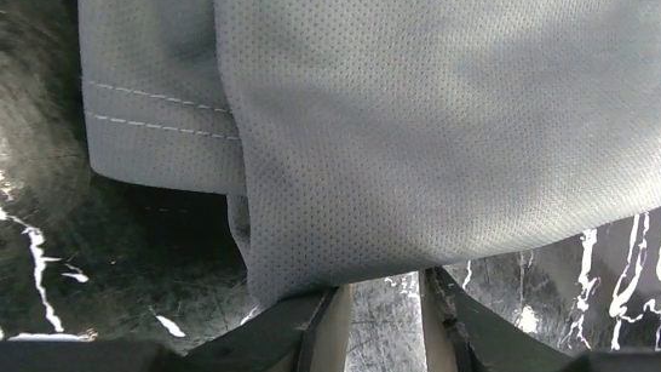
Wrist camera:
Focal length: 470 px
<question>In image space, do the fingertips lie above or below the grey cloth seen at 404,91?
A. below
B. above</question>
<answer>A.</answer>
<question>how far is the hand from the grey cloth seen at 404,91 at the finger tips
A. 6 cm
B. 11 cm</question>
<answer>A.</answer>
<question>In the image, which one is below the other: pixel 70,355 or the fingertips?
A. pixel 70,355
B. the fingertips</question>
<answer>A.</answer>
